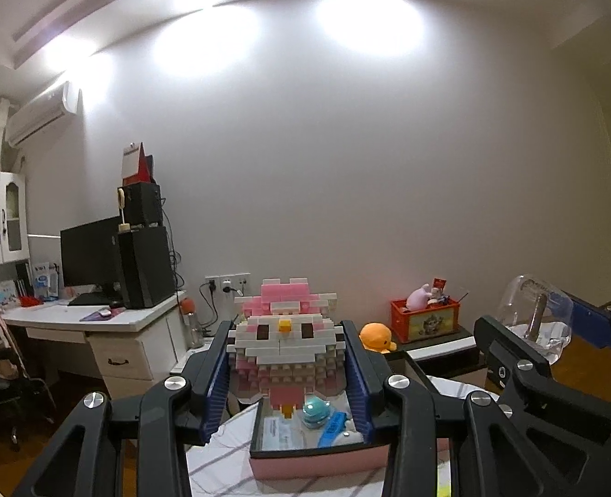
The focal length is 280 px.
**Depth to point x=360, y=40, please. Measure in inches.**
52.8 inches

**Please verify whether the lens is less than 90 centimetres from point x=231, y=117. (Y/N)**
N

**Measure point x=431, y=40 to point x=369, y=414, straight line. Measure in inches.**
80.8 inches

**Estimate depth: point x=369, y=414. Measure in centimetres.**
6.6 centimetres

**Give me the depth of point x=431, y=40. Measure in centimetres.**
134.0 centimetres

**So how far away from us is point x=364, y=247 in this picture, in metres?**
1.444 metres

